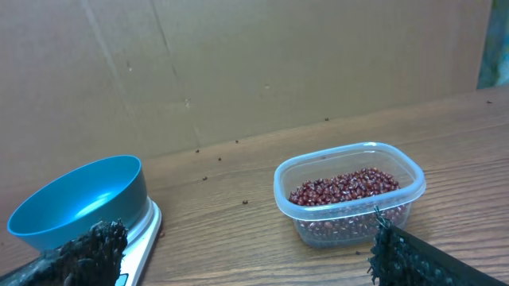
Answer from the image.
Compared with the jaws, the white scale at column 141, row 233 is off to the left.
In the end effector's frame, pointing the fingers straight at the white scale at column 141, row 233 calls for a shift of 6.1 inches to the left and 7.6 inches down.
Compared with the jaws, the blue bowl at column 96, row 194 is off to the left.
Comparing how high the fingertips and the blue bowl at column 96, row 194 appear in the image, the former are lower.
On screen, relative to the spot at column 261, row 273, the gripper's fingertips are higher.
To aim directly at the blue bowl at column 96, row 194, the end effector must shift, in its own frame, down.
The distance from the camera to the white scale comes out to 14.0 inches.
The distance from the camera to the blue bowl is 16.8 inches.
